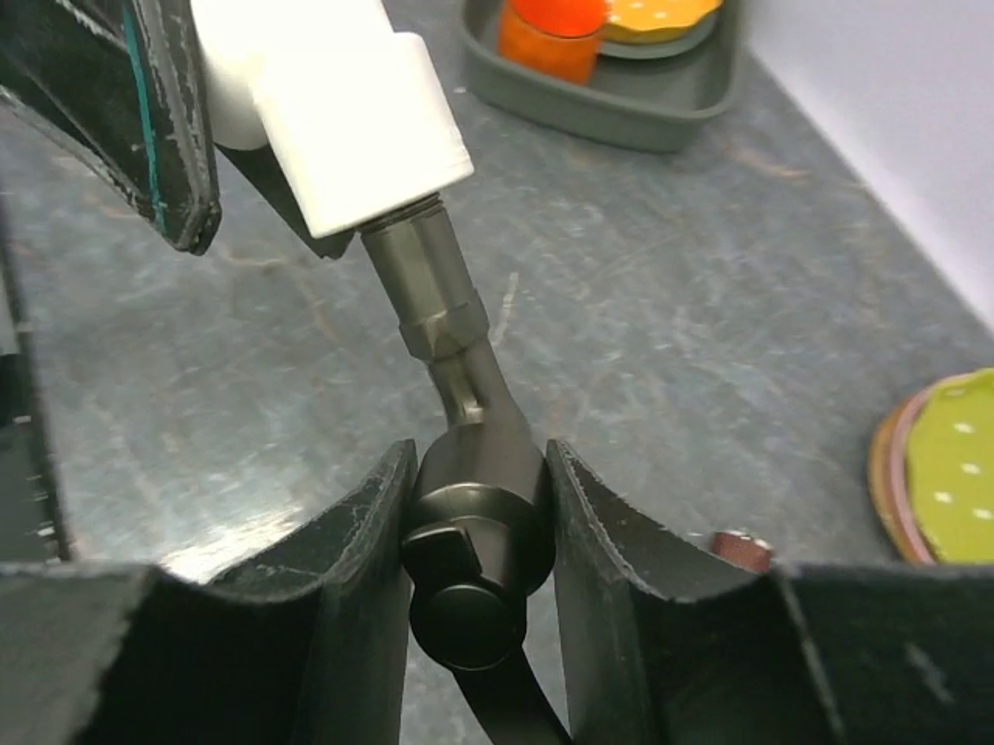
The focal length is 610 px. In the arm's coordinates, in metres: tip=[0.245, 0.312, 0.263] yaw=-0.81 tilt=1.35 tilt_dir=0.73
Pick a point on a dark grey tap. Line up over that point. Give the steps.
Dark grey tap: pixel (468, 519)
Going straight down, the gripper lands at: (486, 458)
Gap right in the image ≈ -0.007 m
Gap up in the image ≈ -0.023 m
Image right, in the arm's axes = (cos(yaw), sin(yaw)) = (cos(-0.81), sin(-0.81)) = (0.689, -0.724)
Image up, in the arm's axes = (-sin(yaw), cos(yaw)) = (0.724, 0.689)
Move = gap right × image right + gap up × image up = -0.007 × (0.689, -0.724) + (-0.023) × (0.724, 0.689) = (-0.021, -0.011) m
Target = tip + move = (0.245, 0.312) + (-0.021, -0.011) = (0.224, 0.301) m
Distance to move = √((-0.021)² + (-0.011)²) = 0.024 m
Lined up before moving (within 0.02 m)? 0.024 ≥ 0.02, so no
